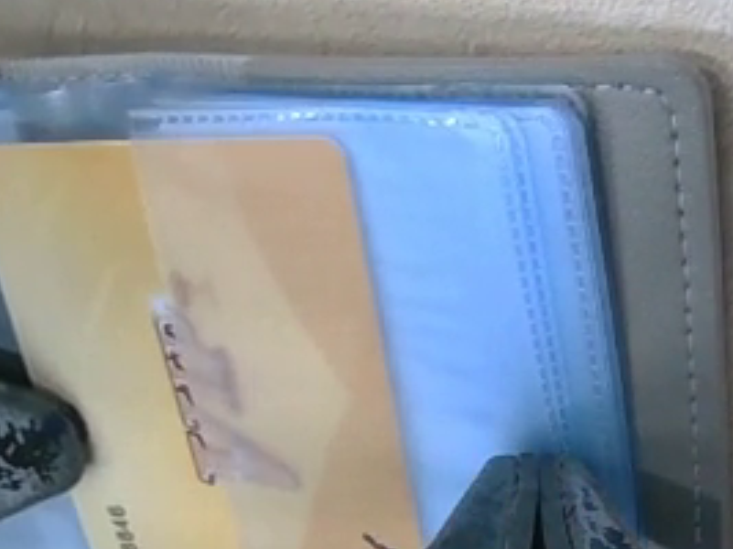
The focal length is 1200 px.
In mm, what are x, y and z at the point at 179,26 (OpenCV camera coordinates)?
(-25, -35, 174)

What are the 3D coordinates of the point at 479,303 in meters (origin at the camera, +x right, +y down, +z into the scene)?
(0.014, 0.003, 0.141)

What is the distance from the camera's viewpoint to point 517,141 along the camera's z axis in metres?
0.129

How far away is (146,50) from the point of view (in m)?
0.180

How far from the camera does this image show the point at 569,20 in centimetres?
13.4

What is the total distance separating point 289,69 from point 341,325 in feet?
0.109

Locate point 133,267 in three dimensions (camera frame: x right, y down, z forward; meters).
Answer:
(-0.029, -0.001, 0.161)

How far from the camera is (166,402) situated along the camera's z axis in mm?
169

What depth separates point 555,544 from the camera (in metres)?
0.107

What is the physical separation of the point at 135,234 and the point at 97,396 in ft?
0.091

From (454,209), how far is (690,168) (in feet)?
0.090

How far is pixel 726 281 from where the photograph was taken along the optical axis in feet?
0.433

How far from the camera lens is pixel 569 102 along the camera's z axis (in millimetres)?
128

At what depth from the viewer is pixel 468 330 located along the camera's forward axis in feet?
0.470

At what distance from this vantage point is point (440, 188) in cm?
13.6

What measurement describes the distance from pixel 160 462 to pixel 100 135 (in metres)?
0.047
